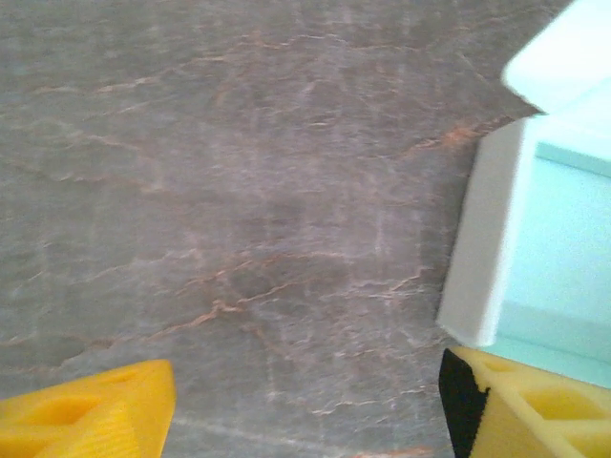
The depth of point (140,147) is 18.5 cm.
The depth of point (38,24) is 18.1 cm.
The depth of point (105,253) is 18.4 cm.
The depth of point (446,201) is 19.8 cm.
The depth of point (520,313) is 19.8 cm.
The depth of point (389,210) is 19.6 cm.
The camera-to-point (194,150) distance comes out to 18.7 cm.
